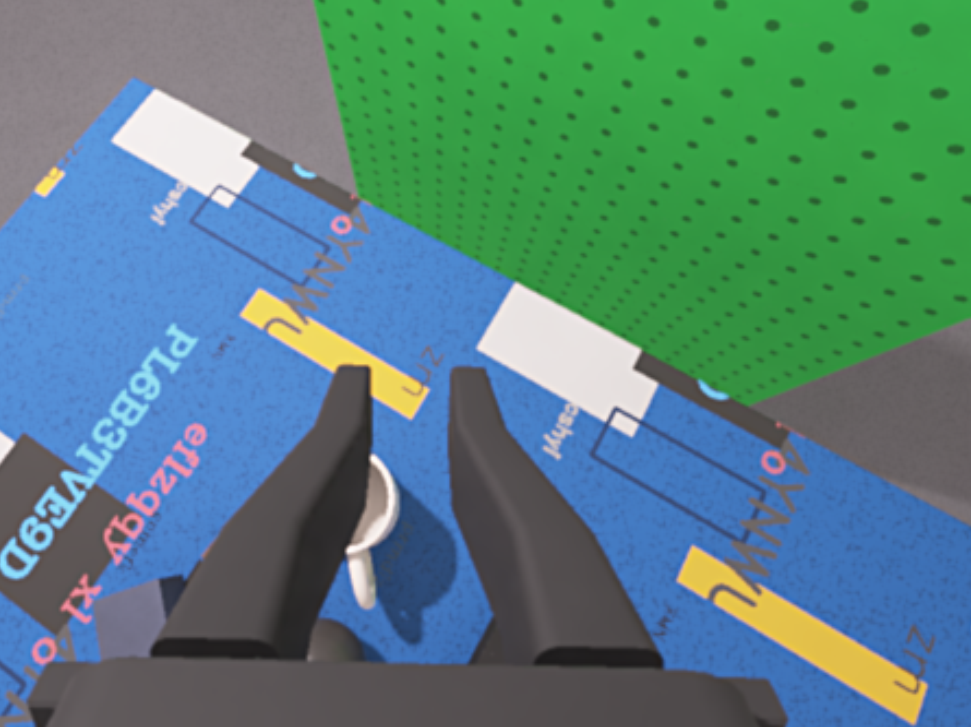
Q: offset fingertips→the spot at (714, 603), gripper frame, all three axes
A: Roughly 21.3 cm right, 30.3 cm down and 21.1 cm forward.
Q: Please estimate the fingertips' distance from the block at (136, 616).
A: It's 38.4 cm.
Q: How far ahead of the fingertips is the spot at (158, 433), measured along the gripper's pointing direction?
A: The spot at (158, 433) is 30.0 cm ahead.
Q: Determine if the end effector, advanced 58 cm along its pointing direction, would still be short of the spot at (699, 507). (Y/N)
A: N
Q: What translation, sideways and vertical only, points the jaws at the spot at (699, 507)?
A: The move is 21.2 cm right and 25.6 cm down.
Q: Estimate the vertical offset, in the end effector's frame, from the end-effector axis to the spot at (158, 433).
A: Just 22.7 cm down.
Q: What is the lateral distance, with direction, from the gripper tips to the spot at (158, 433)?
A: Roughly 20.2 cm left.
